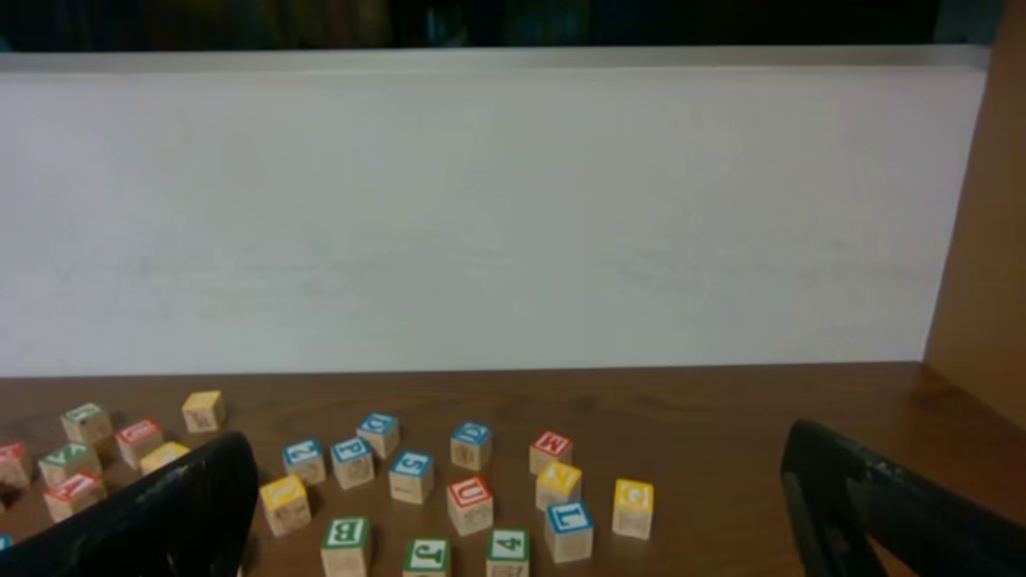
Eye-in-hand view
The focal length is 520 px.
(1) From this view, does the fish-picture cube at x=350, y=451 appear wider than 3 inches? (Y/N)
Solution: N
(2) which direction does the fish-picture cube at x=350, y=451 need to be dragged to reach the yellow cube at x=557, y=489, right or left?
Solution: right
